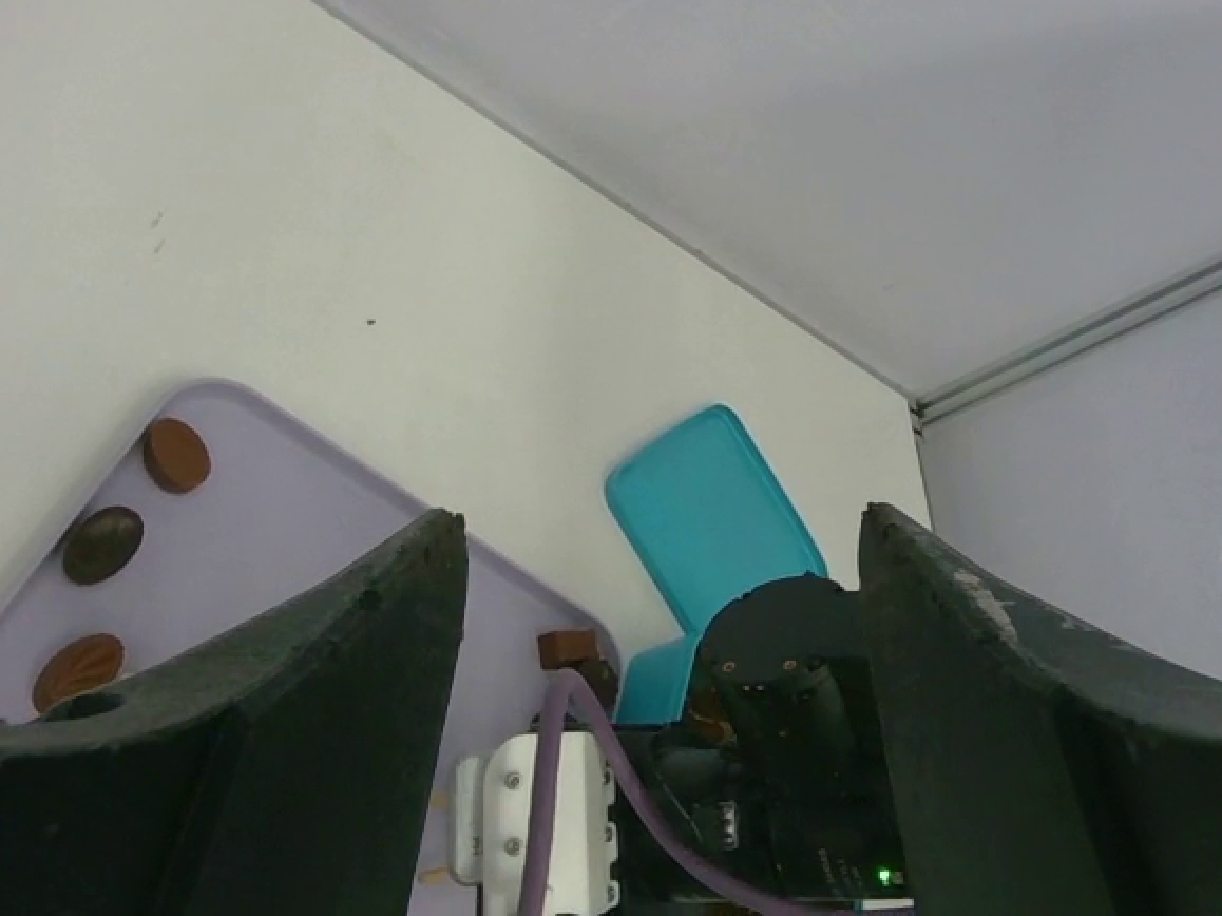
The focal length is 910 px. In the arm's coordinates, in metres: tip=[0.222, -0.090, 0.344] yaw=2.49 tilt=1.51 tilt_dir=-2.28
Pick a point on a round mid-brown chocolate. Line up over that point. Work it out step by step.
Round mid-brown chocolate: pixel (83, 668)
Spot straight below the gripper: (63, 825)
Offset right in the image ≈ -0.015 m (measured parallel to the ground, though from here the point appears right of the landing spot)
Offset up in the image ≈ 0.055 m
Image right, in the arm's axes = (cos(yaw), sin(yaw)) = (cos(2.49), sin(2.49)) = (-0.795, 0.606)
Image up, in the arm's axes = (-sin(yaw), cos(yaw)) = (-0.606, -0.795)
Move = offset right × image right + offset up × image up = -0.015 × (-0.795, 0.606) + 0.055 × (-0.606, -0.795) = (-0.021, -0.053) m
Goal = tip + move = (0.222, -0.090) + (-0.021, -0.053) = (0.201, -0.143) m
Length of the move = √((-0.021)² + (-0.053)²) = 0.057 m
Lined up before the move (within 0.02 m)? 0.057 ≥ 0.02, so no
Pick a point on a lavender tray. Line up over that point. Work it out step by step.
Lavender tray: pixel (294, 509)
Spot straight below the gripper: (63, 825)
Offset right in the image ≈ 0.055 m
Offset up in the image ≈ 0.157 m
Image right, in the arm's axes = (cos(yaw), sin(yaw)) = (cos(2.49), sin(2.49)) = (-0.795, 0.606)
Image up, in the arm's axes = (-sin(yaw), cos(yaw)) = (-0.606, -0.795)
Move = offset right × image right + offset up × image up = 0.055 × (-0.795, 0.606) + 0.157 × (-0.606, -0.795) = (-0.139, -0.091) m
Goal = tip + move = (0.222, -0.090) + (-0.139, -0.091) = (0.083, -0.181) m
Length of the move = √((-0.139)² + (-0.091)²) = 0.166 m
Lined up before the move (within 0.02 m)? 0.166 ≥ 0.02, so no
